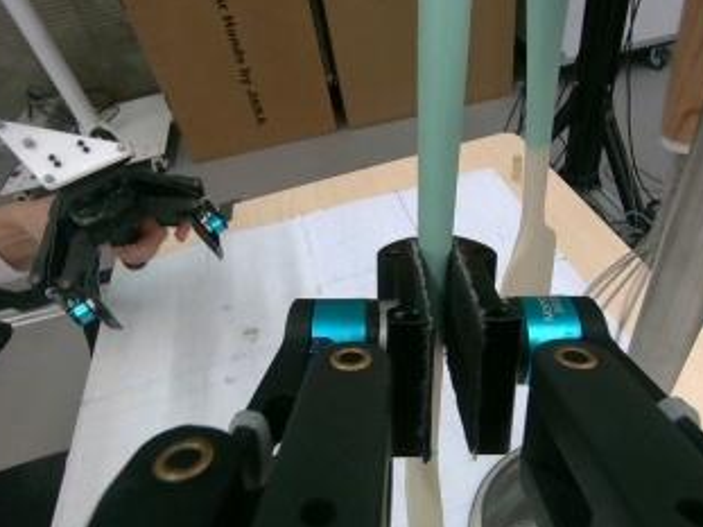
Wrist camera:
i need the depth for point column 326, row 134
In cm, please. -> Approx. 206.4 centimeters
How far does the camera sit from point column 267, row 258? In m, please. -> Approx. 0.591 meters
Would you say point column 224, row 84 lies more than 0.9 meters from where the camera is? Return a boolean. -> True
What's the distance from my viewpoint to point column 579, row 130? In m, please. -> Approx. 1.389 meters
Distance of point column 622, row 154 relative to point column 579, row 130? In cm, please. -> Approx. 14.3 centimeters
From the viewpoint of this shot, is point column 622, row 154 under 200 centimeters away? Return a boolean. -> True
